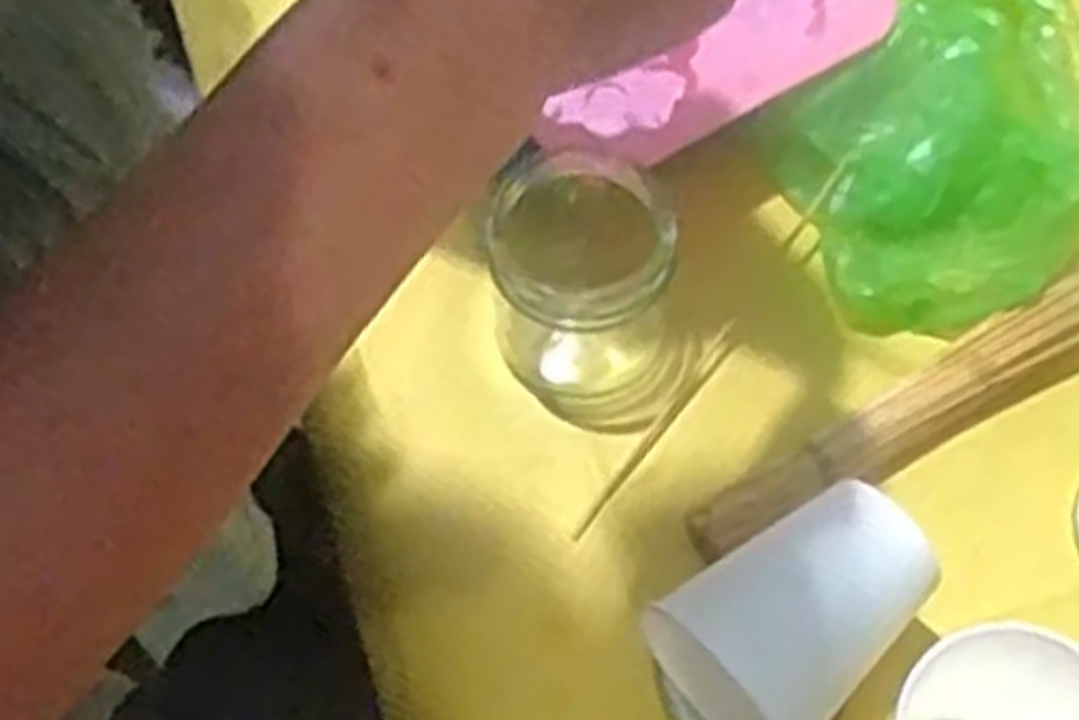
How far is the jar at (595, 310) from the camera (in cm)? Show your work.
Endpoints: (582, 154), (582, 428)
Real span ≈ 10.5 cm
Apparent span = 428 - 154 = 274 px
Focal length ≈ 1390 px
Depth = focal length * real span / apparent span = 1390 * 10.5 / 274 = 53.3 cm
